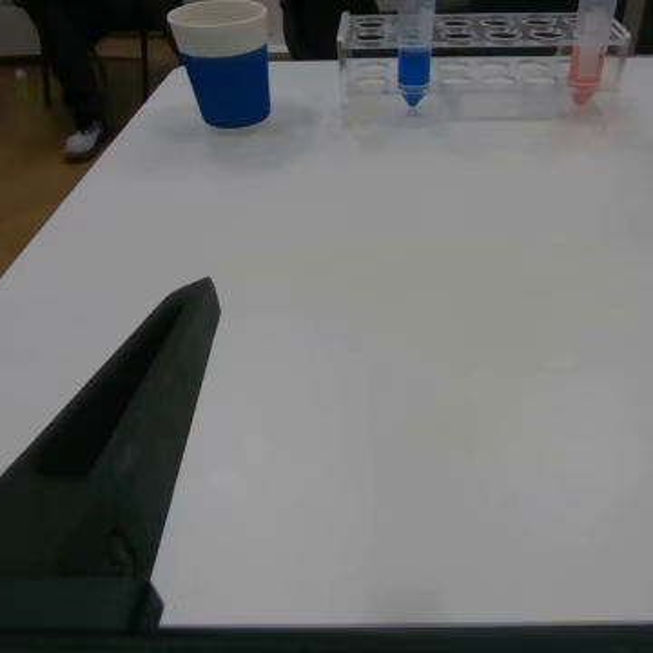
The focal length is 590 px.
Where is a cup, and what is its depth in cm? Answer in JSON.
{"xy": [218, 28], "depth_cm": 43.3}
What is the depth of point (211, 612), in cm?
21.5
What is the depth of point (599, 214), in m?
0.404
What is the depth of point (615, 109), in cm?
53.2
